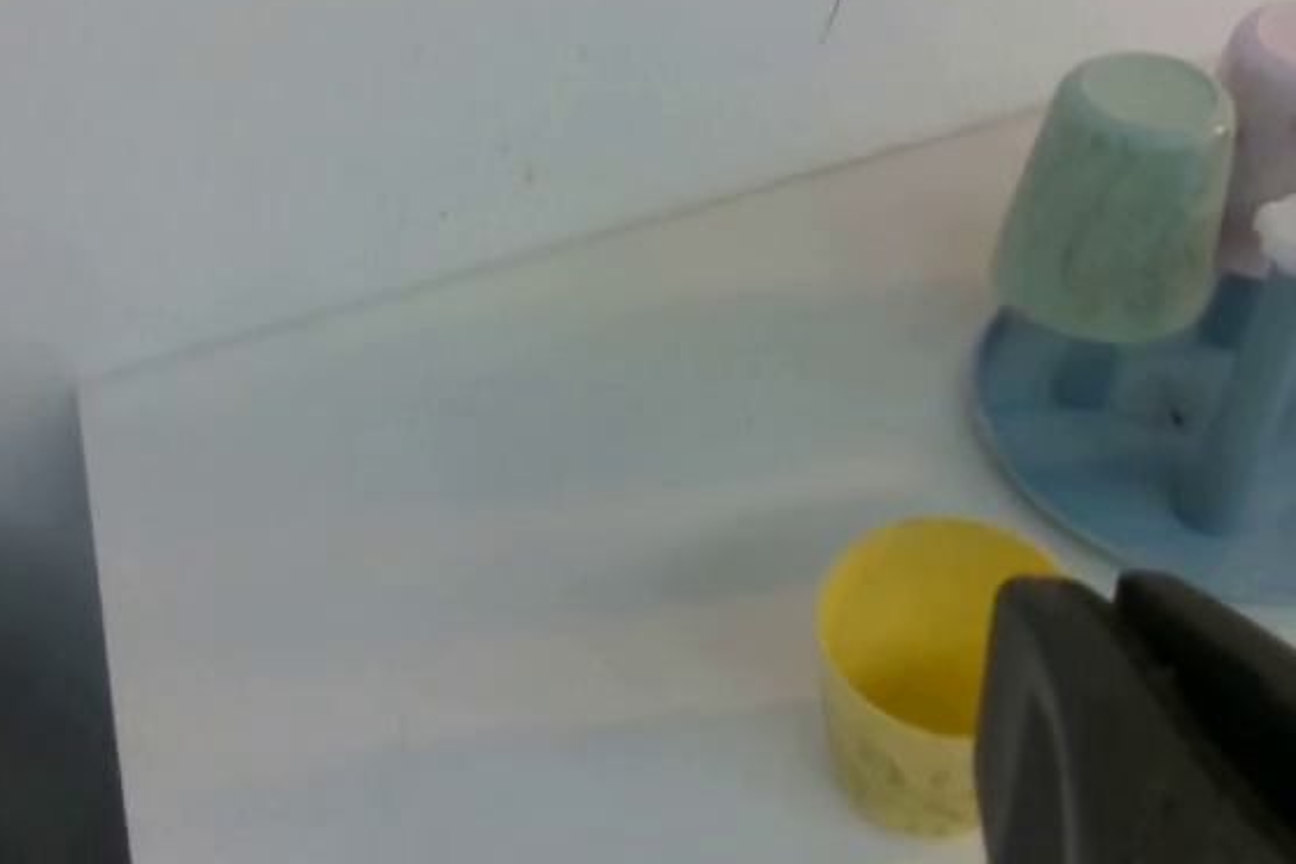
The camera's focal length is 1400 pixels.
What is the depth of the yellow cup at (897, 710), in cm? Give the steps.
Real span ≈ 10.2 cm
Edge pixels: (864, 816), (957, 519)
Span in pixels = sqrt((957 - 864)^2 + (816 - 519)^2) = 311 px
Depth = focal length * real span / span in pixels = 1400 * 10.2 / 311 = 45.9 cm
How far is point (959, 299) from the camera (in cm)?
64.3
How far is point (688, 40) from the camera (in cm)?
63.3
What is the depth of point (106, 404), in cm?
64.6
